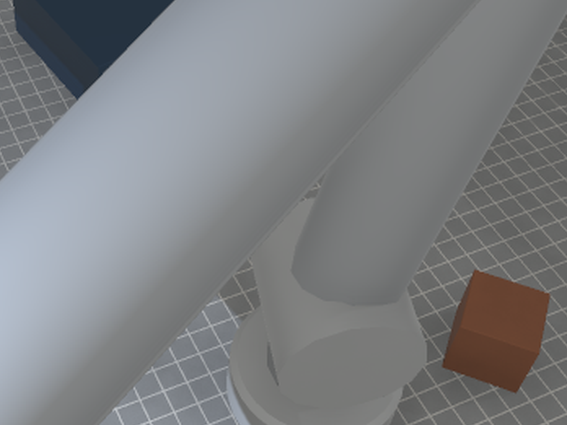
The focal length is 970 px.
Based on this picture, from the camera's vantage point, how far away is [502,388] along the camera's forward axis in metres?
0.61

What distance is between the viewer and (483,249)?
0.69 meters

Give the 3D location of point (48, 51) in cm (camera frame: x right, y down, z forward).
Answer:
(-18.5, -12.7, 74.3)

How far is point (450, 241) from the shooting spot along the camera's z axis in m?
0.69

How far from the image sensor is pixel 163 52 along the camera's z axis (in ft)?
0.74

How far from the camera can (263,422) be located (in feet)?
1.79

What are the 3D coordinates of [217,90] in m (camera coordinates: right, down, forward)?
(-0.015, -0.028, 0.221)

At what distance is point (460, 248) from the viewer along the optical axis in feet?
2.25

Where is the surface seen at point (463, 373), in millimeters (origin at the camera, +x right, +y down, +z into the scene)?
(110, 99, 617)

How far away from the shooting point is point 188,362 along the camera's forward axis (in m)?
0.60

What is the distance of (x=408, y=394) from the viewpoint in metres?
0.60

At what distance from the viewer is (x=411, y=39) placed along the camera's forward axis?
243 millimetres
